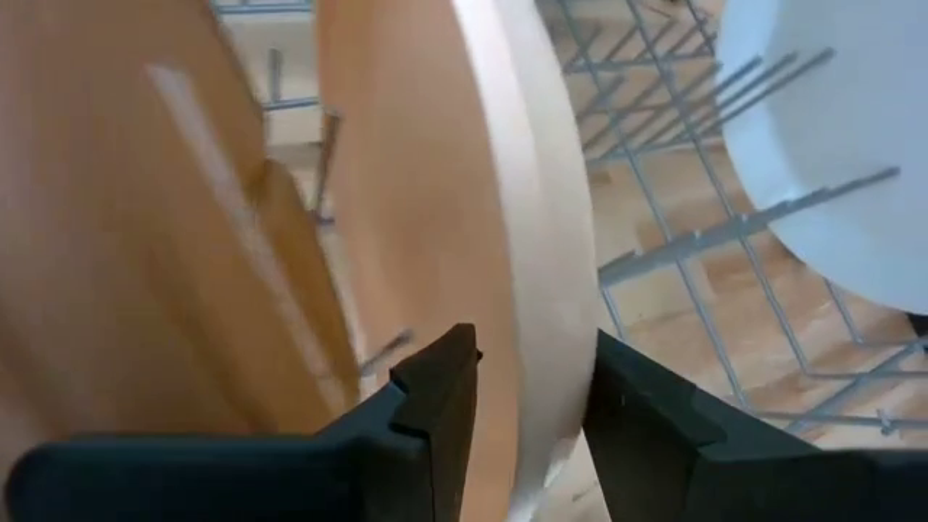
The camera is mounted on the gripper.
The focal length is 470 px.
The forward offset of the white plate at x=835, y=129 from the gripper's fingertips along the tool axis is 0.183m.
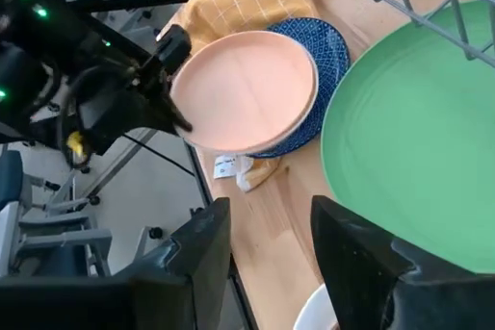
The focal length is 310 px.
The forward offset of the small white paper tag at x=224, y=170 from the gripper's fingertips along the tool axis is 0.354m.
